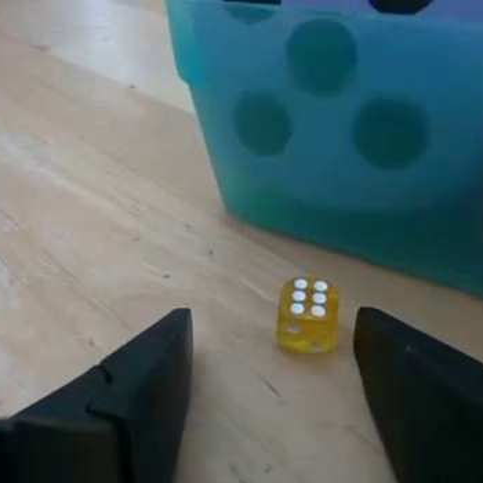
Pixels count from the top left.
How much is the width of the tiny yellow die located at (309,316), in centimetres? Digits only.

1.3

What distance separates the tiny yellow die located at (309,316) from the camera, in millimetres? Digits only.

101

